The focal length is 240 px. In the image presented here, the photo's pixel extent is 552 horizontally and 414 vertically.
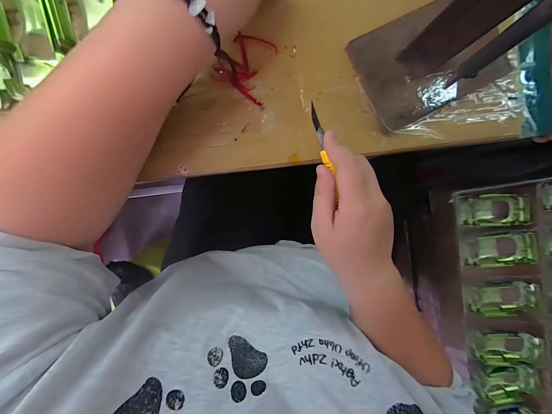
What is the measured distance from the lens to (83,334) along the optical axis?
16.8 centimetres

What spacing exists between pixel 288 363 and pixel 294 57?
309 mm

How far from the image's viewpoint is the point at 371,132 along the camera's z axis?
258mm

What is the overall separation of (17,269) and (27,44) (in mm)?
215

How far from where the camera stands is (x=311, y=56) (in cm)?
25.2

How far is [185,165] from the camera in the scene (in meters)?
0.248

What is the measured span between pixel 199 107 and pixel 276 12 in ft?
0.403

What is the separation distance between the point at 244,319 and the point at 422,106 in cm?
29.1

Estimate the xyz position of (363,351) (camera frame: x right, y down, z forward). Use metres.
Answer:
(0.090, 0.149, 0.248)

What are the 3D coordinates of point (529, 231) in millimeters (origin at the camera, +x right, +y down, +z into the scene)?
(419, 41, 398)

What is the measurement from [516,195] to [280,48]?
18.53 inches

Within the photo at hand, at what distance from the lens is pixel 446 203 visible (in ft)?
1.305

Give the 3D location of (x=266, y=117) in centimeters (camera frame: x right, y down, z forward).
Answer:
(-1.0, -9.3, 24.8)

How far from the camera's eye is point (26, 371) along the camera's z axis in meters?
0.137

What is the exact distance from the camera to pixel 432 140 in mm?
264

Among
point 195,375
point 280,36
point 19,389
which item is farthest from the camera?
point 280,36

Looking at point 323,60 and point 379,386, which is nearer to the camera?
point 379,386

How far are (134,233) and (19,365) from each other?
0.995 m

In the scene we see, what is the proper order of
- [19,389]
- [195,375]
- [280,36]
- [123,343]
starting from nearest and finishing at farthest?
[19,389] < [123,343] < [195,375] < [280,36]

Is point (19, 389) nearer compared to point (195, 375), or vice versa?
point (19, 389)

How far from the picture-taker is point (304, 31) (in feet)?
0.816

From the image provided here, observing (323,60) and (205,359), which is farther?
(323,60)

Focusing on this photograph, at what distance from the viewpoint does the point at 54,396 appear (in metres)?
0.141
